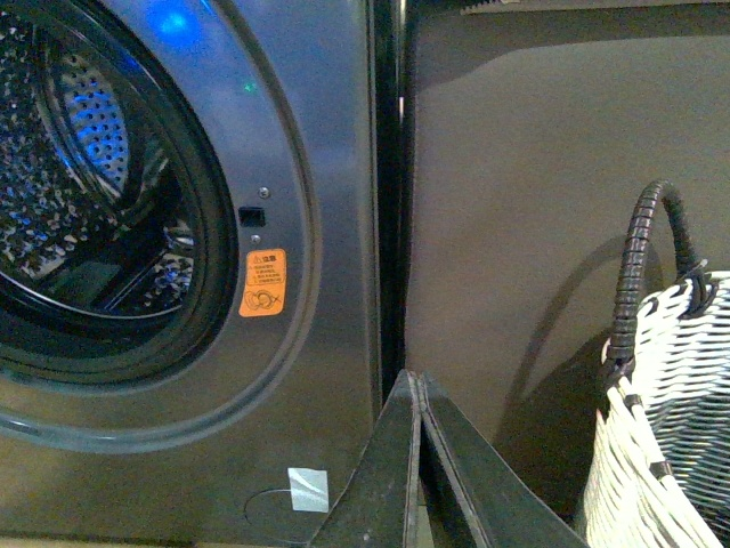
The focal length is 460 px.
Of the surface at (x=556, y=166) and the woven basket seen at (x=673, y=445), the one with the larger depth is the woven basket seen at (x=673, y=445).
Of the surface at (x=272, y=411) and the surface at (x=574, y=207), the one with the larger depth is the surface at (x=272, y=411).
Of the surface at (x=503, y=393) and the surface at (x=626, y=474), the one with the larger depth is the surface at (x=503, y=393).
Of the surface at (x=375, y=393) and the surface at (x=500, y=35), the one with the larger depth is the surface at (x=375, y=393).
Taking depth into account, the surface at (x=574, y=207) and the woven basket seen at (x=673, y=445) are 0.271 m apart.
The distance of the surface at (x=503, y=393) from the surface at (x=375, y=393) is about 0.116 m.
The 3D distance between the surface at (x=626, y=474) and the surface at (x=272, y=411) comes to 0.297 m.
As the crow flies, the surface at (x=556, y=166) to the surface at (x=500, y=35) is 0.091 m.
